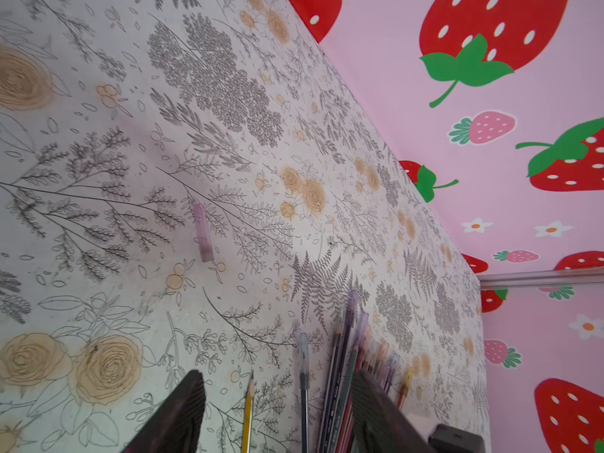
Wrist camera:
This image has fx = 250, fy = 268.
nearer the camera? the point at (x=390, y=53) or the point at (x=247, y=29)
The point at (x=247, y=29).

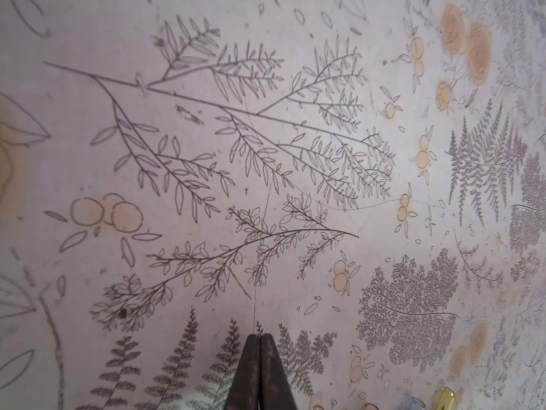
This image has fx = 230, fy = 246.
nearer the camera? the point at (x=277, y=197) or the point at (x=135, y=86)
The point at (x=135, y=86).

